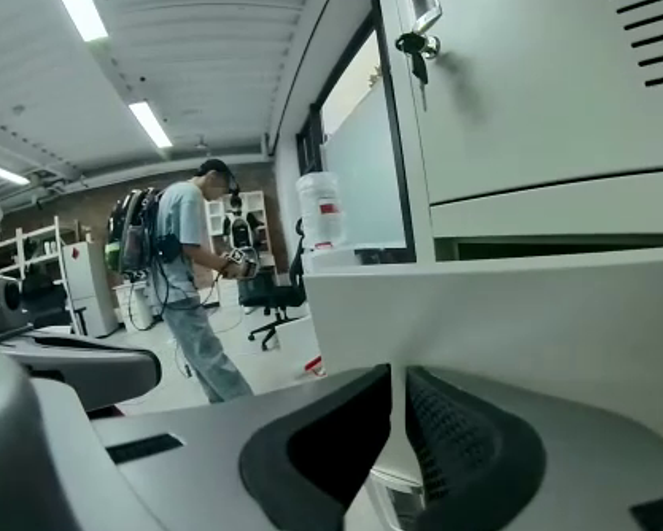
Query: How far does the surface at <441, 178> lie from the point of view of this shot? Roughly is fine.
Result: roughly 7 inches
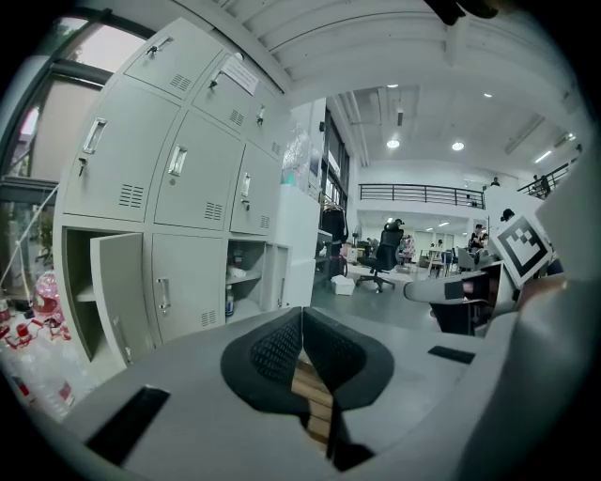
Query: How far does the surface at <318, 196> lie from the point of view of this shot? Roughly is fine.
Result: roughly 100 inches
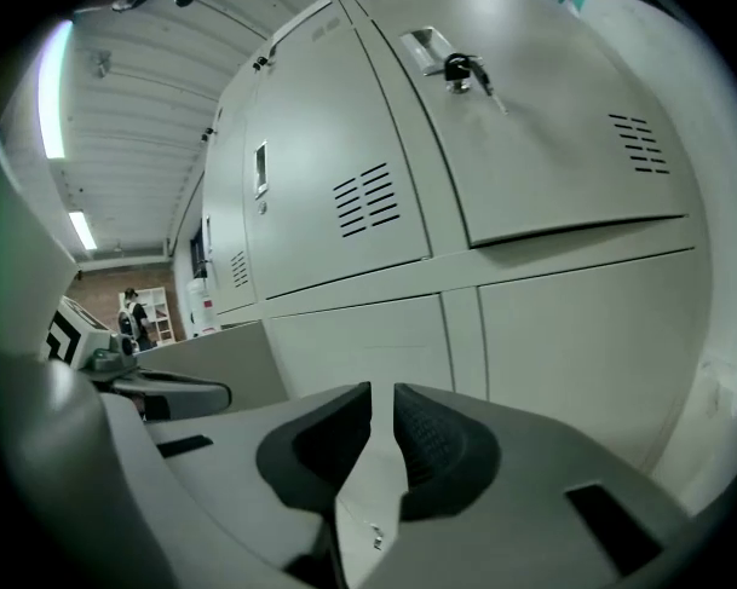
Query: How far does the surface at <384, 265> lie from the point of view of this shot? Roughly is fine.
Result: roughly 7 inches
